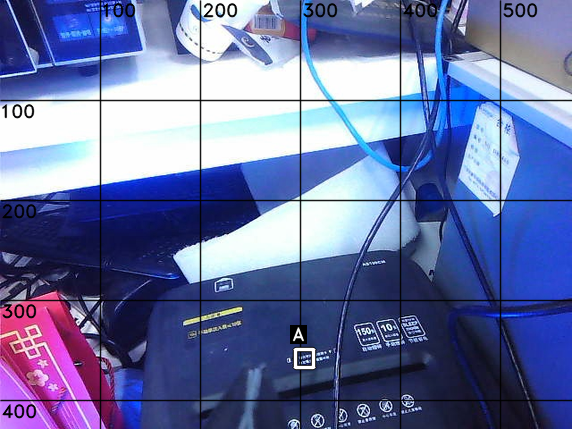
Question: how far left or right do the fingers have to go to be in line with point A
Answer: right by 0.7 inches

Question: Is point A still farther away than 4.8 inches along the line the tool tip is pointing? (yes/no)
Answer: yes

